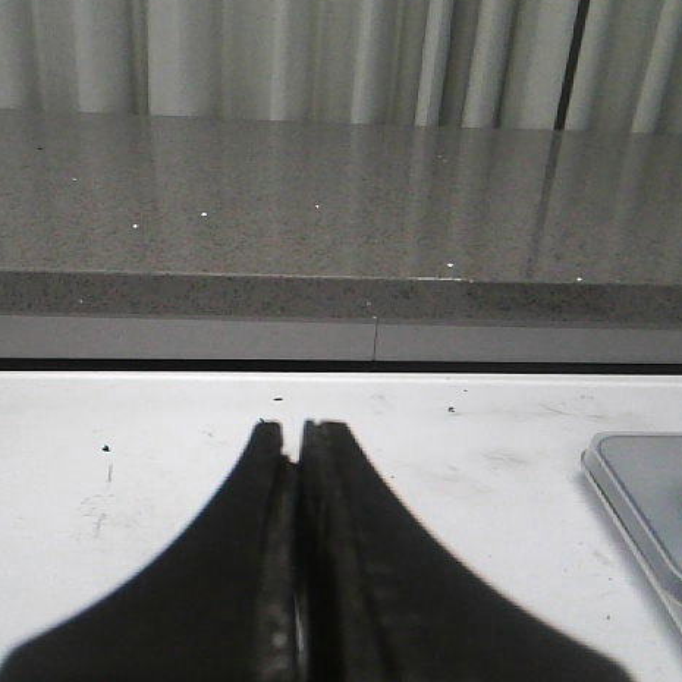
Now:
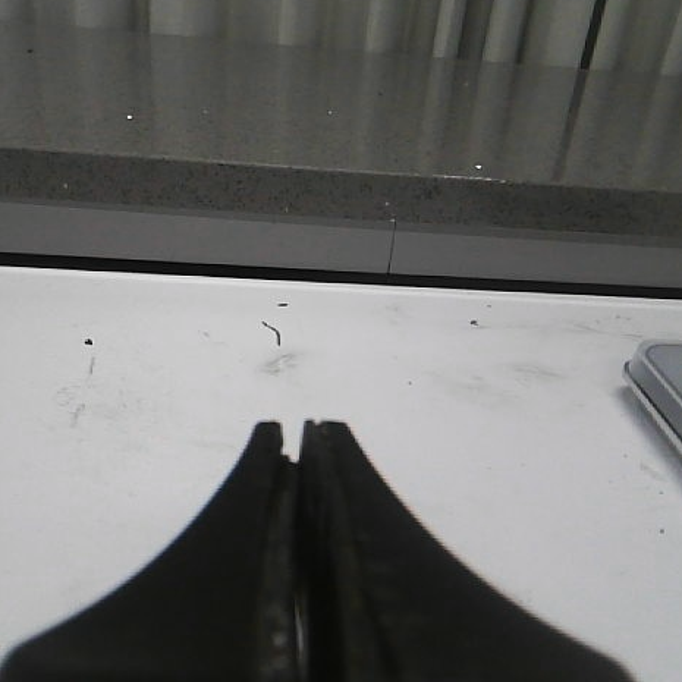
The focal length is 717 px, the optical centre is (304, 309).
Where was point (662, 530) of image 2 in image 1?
[608, 616]
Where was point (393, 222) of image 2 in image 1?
[375, 318]
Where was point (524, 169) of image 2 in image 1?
[491, 264]
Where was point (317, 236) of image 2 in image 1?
[307, 333]
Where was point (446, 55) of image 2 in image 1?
[428, 121]
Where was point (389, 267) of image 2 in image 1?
[374, 355]
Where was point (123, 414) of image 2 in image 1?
[140, 522]
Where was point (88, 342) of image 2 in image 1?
[106, 448]
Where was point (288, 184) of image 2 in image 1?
[279, 290]
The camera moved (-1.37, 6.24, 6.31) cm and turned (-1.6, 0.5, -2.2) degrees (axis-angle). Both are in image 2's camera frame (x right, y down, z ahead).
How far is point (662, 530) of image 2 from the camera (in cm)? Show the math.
Match in image 1: (608, 616)
Lens distortion: small
With the camera's turn undone = (608, 616) rotated by (1.6, -0.5, 2.2) degrees = (586, 603)
Disparity in x = 586 − 662 = -76 px
Pixels from centre = 586 − 304 = 282 px
Depth = (focal length × move right − pixels from centre × move ahead) ÷ disparity = (717 × (-1.37) − 282 × 6.31) ÷ (-76) = (-982.29 − 1779.42) ÷ (-76) = -2761.71 ÷ (-76) = 36.3 cm
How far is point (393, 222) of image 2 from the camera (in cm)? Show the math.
Match in image 1: (375, 318)
Lens distortion: small
With the camera's turn undone = (375, 318) rotated by (1.6, -0.5, 2.2) degrees = (369, 301)
Disparity in y = 301 − 222 = 79 px
Pixels from centre = 301 − 309 = -8 px
Depth = (focal length × move down − pixels from centre × move ahead) ÷ disparity = (717 × 6.24 − (-8) × 6.31) ÷ 79 = (4474.08 − (-50.48)) ÷ 79 = 4524.56 ÷ 79 = 57.3 cm
